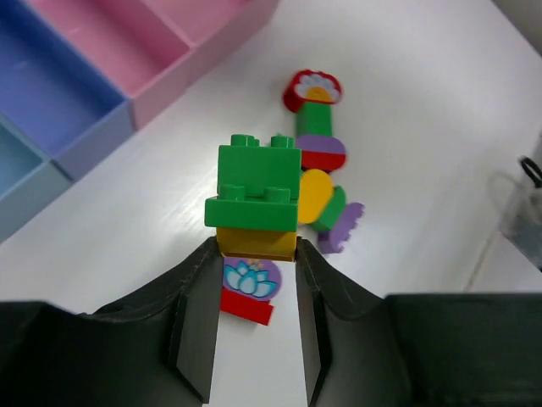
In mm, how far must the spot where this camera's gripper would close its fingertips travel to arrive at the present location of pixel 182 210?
201

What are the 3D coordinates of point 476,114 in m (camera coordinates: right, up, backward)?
(0.304, 0.135, -0.494)

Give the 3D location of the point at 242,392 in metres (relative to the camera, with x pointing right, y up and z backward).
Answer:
(-0.031, -0.182, -0.318)

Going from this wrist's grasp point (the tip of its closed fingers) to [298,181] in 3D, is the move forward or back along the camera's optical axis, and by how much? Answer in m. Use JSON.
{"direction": "back", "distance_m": 0.025}

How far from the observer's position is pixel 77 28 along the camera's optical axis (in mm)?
327

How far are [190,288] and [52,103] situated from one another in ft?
1.011

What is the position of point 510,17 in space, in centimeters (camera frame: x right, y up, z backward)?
(43.2, 34.1, -60.2)

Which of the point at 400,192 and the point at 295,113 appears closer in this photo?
the point at 295,113

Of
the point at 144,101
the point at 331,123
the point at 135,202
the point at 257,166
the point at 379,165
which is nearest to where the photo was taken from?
the point at 257,166

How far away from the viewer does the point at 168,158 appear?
0.336m

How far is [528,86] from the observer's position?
0.547 meters

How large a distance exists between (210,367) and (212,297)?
0.079ft

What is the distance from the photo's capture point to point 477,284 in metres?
0.432

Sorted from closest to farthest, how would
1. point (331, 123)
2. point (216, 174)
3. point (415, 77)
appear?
point (216, 174), point (331, 123), point (415, 77)

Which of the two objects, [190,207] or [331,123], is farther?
[331,123]

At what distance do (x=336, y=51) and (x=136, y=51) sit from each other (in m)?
0.244

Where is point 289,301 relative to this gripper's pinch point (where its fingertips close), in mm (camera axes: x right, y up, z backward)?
(23, -84, -201)

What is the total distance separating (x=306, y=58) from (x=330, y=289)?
1.264 ft

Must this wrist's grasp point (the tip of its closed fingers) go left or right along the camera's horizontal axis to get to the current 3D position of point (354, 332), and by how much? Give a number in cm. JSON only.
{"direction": "right", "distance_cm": 1.8}

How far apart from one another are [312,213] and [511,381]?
0.313m

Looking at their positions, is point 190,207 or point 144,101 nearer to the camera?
point 144,101

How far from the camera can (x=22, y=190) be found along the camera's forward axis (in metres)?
0.238

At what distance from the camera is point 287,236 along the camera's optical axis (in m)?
0.128

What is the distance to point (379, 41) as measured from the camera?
0.457 metres

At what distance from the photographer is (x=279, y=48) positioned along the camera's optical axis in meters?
0.402

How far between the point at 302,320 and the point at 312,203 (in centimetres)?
23.6

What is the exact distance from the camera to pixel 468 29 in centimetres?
52.4
